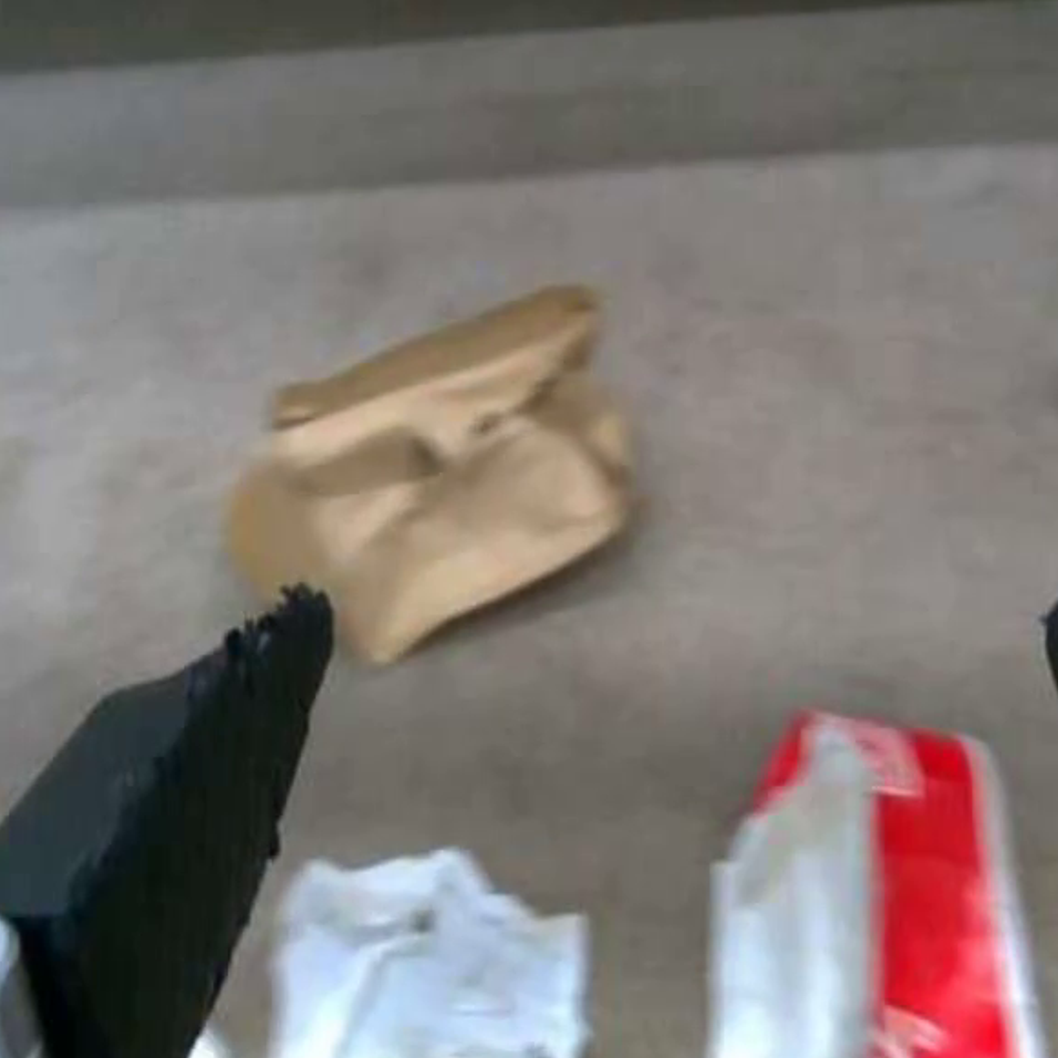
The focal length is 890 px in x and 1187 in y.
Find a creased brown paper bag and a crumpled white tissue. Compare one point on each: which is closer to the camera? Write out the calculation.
Creased brown paper bag: pixel (433, 471), depth ≈ 36.5 cm
Crumpled white tissue: pixel (383, 1009), depth ≈ 28.7 cm
Depths: 28.7 < 36.5
Closer to the camera: crumpled white tissue
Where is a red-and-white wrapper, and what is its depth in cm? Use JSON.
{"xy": [889, 965], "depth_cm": 26.8}
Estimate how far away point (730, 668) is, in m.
0.363
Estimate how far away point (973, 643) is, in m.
0.365
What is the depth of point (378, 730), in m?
0.355
